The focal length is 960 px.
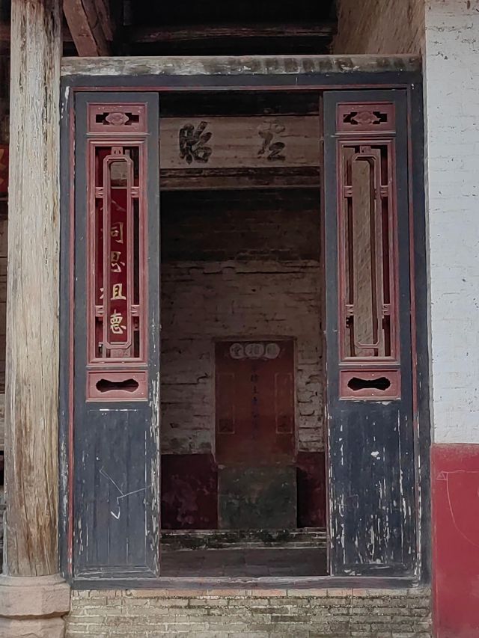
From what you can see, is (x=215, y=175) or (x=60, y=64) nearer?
(x=60, y=64)

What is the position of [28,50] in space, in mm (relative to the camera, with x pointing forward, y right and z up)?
(4926, -1086, 1380)

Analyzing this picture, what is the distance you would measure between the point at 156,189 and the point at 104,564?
76.0 inches

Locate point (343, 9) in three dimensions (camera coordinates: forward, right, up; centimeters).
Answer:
(771, 83, 249)

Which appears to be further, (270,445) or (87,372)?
(270,445)

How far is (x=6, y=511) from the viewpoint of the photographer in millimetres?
4781

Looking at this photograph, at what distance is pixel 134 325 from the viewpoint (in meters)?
5.06

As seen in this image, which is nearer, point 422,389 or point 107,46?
point 422,389

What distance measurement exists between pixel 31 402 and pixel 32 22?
6.38 feet

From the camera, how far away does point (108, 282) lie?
4.93 m

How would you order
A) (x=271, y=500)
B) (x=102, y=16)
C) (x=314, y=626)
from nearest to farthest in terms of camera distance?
(x=314, y=626) < (x=102, y=16) < (x=271, y=500)

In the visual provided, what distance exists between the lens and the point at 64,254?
494 centimetres

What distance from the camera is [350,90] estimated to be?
5039 mm

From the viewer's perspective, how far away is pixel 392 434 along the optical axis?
489cm

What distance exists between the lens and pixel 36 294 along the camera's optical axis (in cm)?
483

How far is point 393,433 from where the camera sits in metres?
4.89

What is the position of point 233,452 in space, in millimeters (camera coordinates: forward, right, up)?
(9203, -54, -1286)

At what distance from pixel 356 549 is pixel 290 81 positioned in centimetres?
244

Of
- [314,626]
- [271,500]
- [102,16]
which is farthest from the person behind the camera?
[271,500]

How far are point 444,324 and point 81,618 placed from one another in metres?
2.33

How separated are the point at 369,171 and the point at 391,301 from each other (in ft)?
5.84

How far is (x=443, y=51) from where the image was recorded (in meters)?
4.87

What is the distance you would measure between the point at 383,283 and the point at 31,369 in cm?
186
